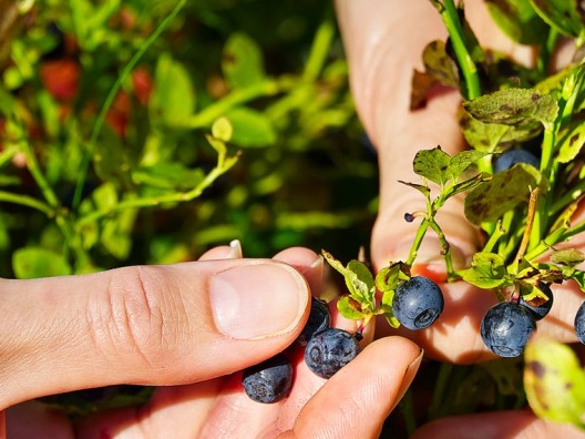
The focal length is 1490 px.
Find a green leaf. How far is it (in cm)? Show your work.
Location: (514, 106)
Edges: (463, 105), (556, 106)
Size in the image = √((556 − 463)² + (106 − 105)²) = 93 px
Physical size ≈ 1.4 cm
Depth = focal length × physical size / size in the image = 1490 × 1.4 / 93 = 22.4 cm
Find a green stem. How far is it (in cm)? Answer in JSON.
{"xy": [451, 22], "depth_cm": 24.3}
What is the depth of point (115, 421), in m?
0.28
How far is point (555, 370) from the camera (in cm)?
19.1
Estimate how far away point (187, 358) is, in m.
0.24
